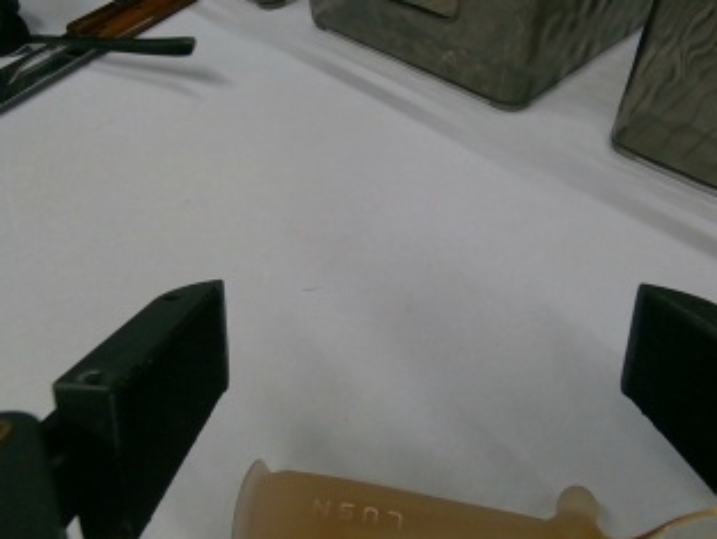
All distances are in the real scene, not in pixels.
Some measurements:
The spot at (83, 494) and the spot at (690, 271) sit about 17.2 cm from each other.
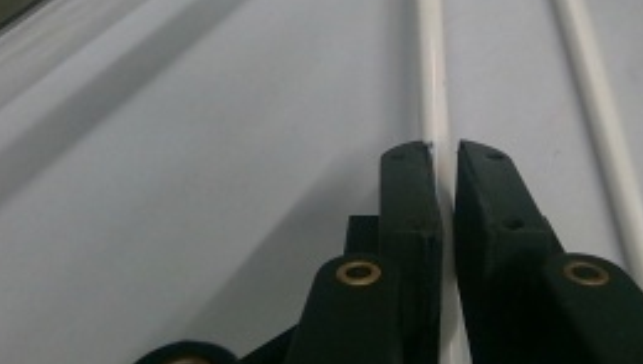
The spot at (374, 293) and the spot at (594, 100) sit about 10.4 cm from each other.
